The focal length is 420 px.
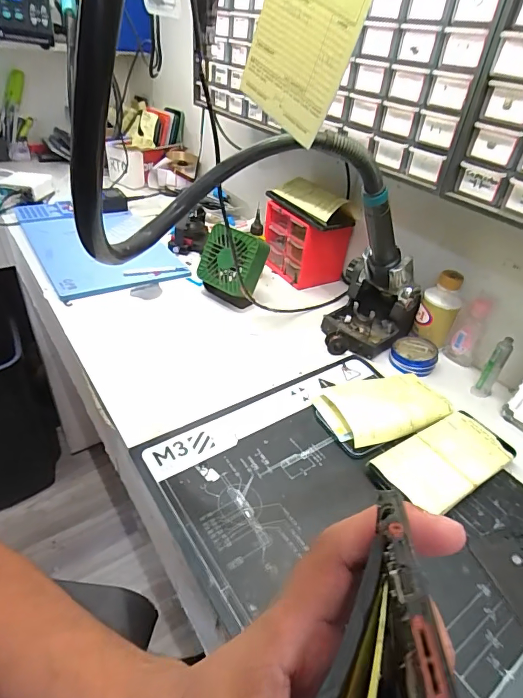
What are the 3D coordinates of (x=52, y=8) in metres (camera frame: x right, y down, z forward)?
(-0.409, -0.666, 0.825)

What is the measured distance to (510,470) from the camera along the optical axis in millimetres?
462

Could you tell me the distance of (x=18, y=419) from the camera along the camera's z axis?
1.260m

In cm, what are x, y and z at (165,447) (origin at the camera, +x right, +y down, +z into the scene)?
(-10.1, 10.4, 44.3)

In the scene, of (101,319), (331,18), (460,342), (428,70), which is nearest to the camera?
(331,18)

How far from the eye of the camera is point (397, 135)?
1.589 ft

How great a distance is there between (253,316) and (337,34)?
16.54 inches

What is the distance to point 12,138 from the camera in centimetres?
105.0

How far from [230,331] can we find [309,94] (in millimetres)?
399

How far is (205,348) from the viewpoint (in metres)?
0.675

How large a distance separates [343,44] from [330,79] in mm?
21

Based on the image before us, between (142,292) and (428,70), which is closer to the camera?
(428,70)

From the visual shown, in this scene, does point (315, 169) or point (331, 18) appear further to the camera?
point (315, 169)

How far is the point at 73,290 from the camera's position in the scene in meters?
0.650

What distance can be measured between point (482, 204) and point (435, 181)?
58 mm

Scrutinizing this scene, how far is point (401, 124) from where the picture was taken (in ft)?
1.557

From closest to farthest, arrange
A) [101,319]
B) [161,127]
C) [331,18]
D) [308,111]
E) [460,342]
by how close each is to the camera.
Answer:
[331,18] < [308,111] < [460,342] < [101,319] < [161,127]

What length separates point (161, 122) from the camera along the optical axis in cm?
99.9

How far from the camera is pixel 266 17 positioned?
331 mm

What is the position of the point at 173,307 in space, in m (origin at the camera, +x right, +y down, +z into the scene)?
(-0.142, -0.067, 0.680)

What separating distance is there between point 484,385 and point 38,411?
3.954 ft

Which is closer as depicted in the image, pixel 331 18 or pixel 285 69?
pixel 331 18

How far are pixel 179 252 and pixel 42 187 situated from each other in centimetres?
42.5
